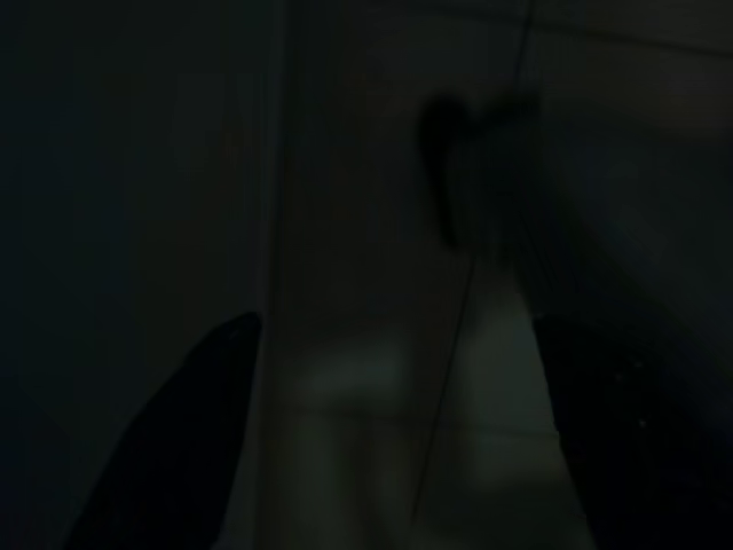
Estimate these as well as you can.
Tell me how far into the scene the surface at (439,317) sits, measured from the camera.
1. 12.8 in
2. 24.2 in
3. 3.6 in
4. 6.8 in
2
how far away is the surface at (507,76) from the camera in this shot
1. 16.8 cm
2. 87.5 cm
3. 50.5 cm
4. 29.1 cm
3
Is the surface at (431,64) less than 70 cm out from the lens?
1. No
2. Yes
2
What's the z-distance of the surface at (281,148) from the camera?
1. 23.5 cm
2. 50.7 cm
2
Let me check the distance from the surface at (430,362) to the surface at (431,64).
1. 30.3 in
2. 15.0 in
2
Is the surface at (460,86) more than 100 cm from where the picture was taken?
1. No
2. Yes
1
